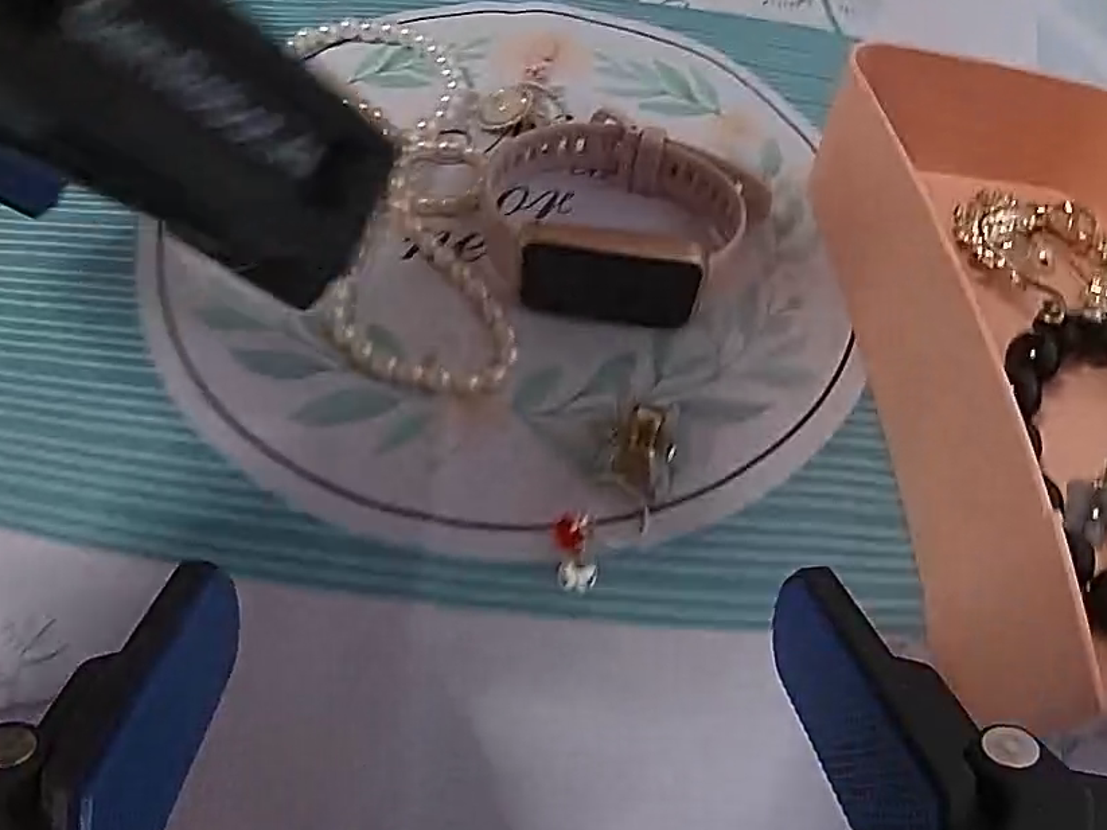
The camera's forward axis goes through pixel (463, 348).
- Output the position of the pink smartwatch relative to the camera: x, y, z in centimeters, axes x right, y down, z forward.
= (2.6, -2.3, 18.0)
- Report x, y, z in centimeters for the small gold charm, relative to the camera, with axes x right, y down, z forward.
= (3.1, 2.1, 17.7)
